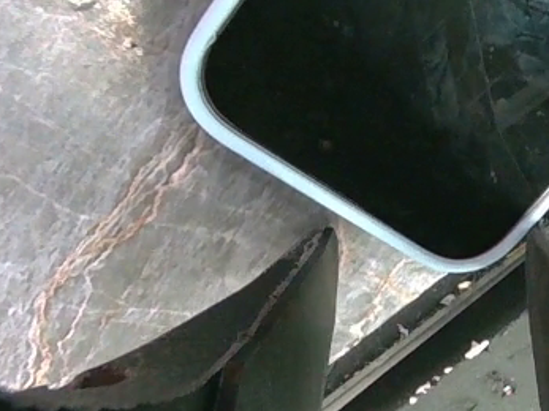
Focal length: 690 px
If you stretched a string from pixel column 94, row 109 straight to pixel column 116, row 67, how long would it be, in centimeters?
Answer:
About 1.0 centimeters.
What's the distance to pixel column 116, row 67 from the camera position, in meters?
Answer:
About 0.135 meters.
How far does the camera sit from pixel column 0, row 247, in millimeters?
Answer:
About 151 millimeters.
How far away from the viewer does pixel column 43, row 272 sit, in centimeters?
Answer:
About 15.4 centimeters.
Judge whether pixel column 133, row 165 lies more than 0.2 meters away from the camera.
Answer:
Nope.
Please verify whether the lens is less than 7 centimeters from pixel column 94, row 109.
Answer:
Nope.
